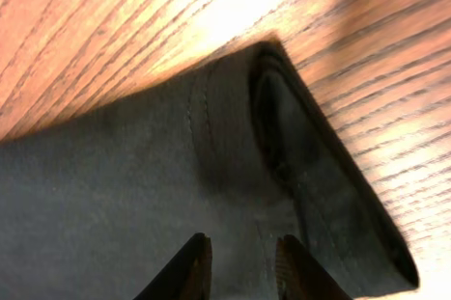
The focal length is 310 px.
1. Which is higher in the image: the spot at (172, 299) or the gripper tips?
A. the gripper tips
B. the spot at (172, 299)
A. the gripper tips
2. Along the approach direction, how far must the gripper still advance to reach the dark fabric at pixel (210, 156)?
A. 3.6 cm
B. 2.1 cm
A. 3.6 cm
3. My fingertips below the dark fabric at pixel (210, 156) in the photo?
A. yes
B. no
A. yes
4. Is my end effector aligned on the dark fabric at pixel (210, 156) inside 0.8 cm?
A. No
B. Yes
A. No
